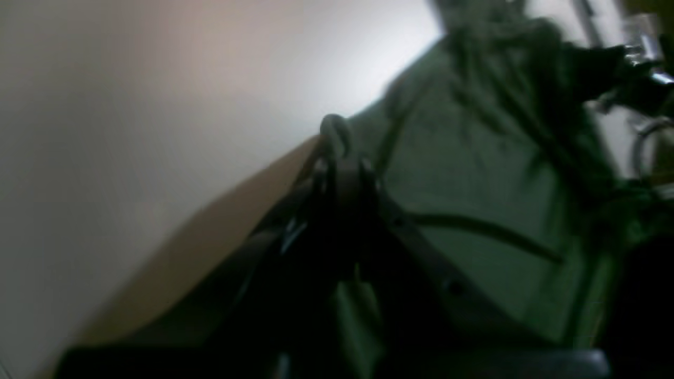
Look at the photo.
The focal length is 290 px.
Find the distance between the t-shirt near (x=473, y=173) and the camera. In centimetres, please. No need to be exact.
Depth: 24 centimetres.
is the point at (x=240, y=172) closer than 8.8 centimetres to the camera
no
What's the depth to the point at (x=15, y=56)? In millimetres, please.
About 115 millimetres.
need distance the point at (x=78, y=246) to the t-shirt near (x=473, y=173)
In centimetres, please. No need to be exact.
I get 26 centimetres.
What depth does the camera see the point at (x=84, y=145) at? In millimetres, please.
Its depth is about 122 millimetres.
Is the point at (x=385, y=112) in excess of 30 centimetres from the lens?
no
